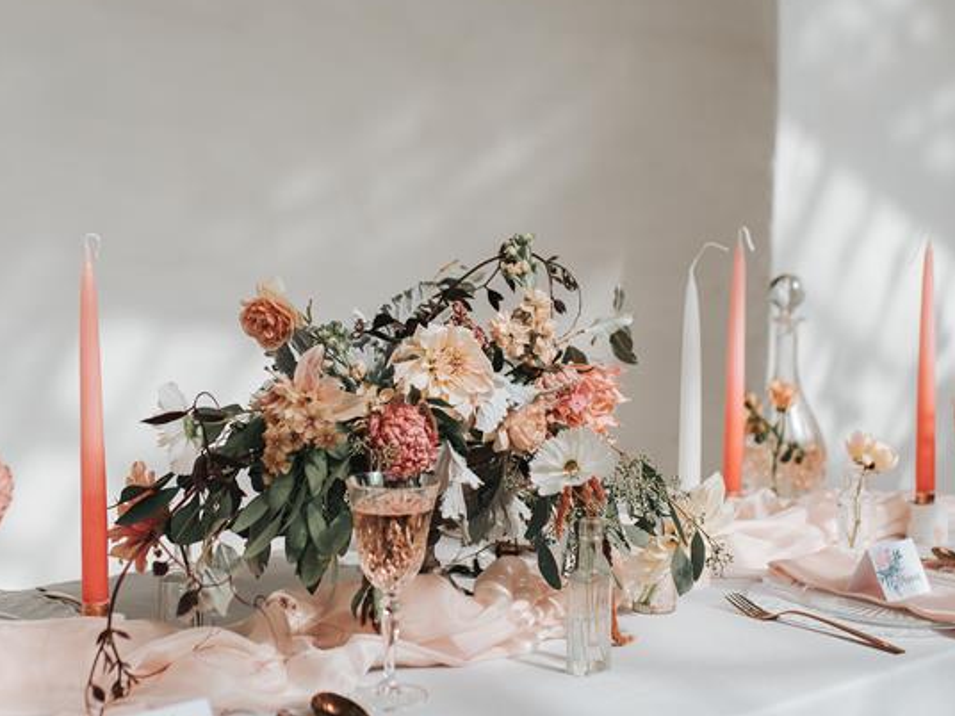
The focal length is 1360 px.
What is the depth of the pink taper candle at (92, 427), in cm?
129.3
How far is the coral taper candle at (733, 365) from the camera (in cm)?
181.0
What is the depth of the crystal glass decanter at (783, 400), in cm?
207.4
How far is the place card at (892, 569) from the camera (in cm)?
159.2
